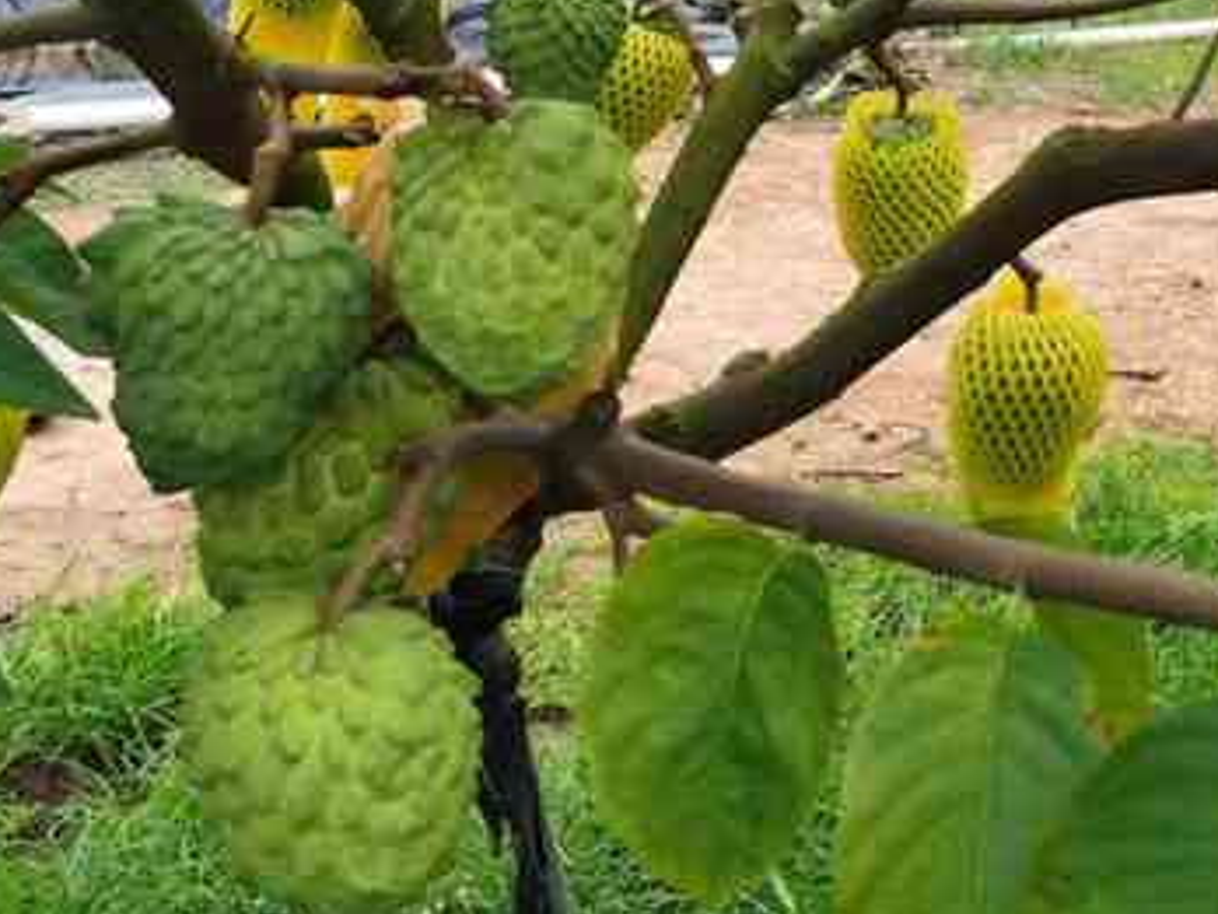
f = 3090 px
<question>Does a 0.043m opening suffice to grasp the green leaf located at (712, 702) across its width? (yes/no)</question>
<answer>No</answer>
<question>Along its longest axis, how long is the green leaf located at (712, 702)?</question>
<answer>I'd guess 10.5cm.</answer>
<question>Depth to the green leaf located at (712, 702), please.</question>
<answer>86.1cm or so.</answer>
